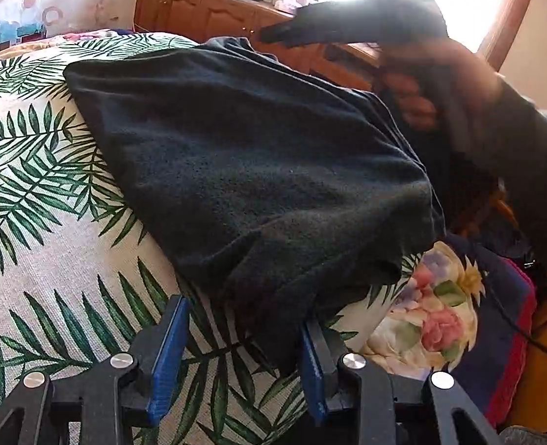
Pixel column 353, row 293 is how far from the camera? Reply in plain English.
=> The camera is 17 cm from pixel column 353, row 293.
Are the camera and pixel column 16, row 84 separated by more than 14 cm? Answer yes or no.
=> Yes.
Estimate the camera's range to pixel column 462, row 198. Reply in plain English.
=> 69 cm or so.
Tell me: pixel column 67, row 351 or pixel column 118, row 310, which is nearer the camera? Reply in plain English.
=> It's pixel column 67, row 351.
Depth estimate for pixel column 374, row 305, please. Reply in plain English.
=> Close to 18 cm.
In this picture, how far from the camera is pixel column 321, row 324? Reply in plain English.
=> 10 cm.
